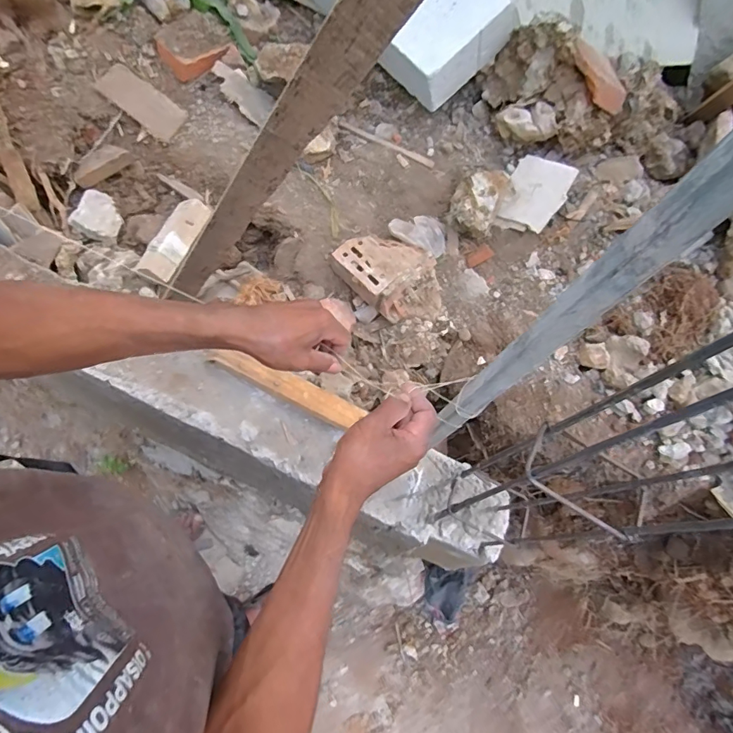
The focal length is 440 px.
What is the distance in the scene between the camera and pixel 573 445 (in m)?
0.74

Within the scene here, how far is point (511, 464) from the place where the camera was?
85.2 cm

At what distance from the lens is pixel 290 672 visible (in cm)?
34.8

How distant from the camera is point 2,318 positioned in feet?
1.15

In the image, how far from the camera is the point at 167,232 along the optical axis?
0.79m

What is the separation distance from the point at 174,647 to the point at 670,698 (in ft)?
4.90

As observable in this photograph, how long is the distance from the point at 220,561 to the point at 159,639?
3.467 feet

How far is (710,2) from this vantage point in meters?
0.84

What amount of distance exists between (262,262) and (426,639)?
1.08 meters

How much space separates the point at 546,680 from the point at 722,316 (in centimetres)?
104.9

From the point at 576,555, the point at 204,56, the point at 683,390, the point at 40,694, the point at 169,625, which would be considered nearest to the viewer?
the point at 40,694

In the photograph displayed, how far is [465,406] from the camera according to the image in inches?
19.04

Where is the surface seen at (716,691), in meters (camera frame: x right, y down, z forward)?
(1.018, 0.944, 1.292)

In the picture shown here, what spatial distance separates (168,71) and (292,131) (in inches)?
28.31

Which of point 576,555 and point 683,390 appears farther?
point 576,555

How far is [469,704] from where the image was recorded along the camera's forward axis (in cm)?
117.4

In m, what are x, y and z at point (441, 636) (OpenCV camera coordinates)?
(0.206, 0.743, 1.224)

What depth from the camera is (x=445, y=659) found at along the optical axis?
1206 millimetres

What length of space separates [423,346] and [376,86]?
22.23 inches

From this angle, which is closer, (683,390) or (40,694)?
(40,694)

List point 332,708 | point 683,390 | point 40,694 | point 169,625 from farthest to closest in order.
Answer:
point 332,708
point 683,390
point 169,625
point 40,694

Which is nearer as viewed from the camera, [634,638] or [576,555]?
[576,555]

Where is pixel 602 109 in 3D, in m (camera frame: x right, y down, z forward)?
(0.423, -0.461, 0.798)
